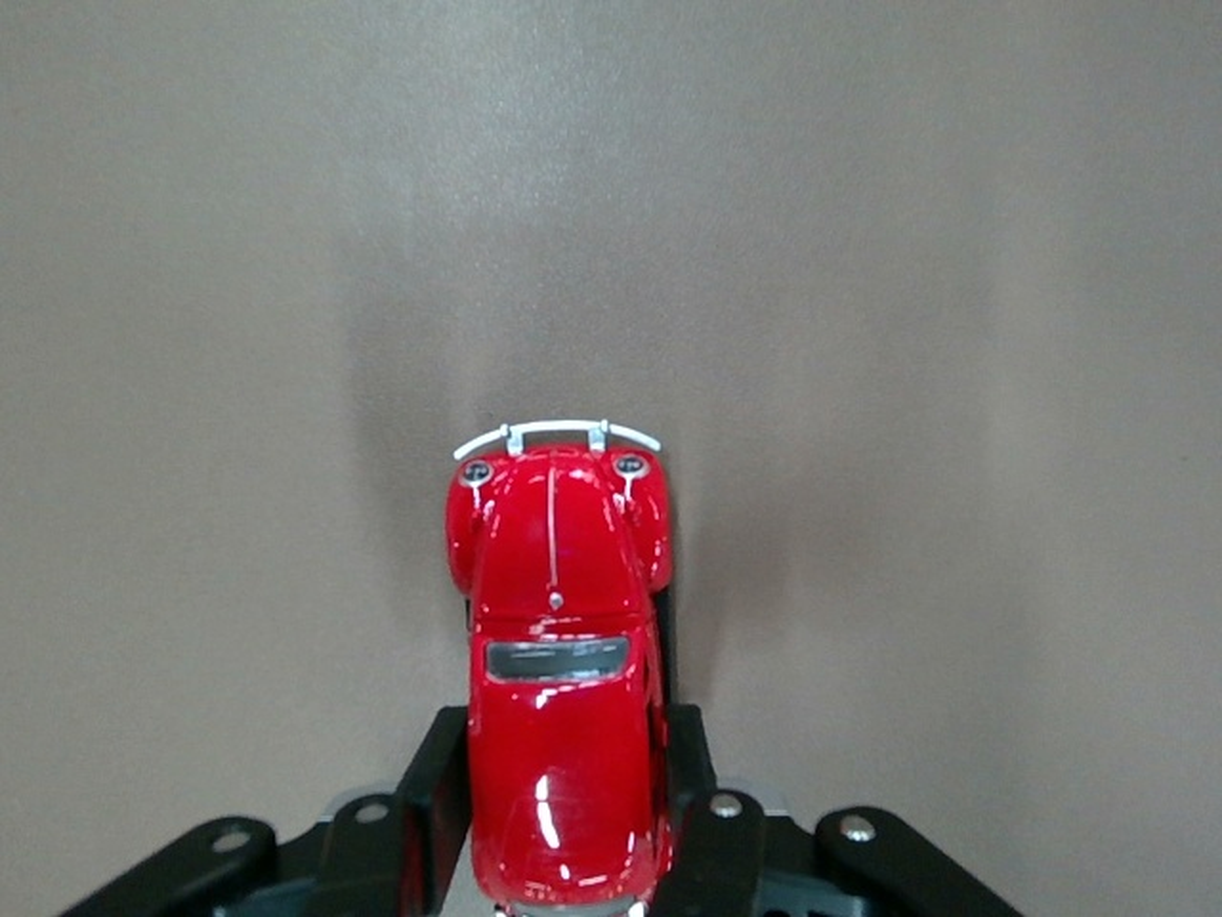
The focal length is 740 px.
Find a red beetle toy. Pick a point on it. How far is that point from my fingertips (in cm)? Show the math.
Where the fingertips would meet: at (570, 746), depth: about 16.4 cm
Red beetle toy: at (558, 526), depth: about 13.6 cm
Forward = object depth - fingertip depth = 13.6 - 16.4 = -2.8 cm
Right of the fingertips: about 0.0 cm
Down from the fingertips: about -5.1 cm
Distance = sqrt(forward^2 + right^2 + down^2) = sqrt((-2.8)^2 + 0.0^2 + (-5.1)^2) = 5.8 cm
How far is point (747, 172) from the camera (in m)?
0.16
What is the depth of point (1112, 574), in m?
0.17
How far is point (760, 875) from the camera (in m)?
0.10
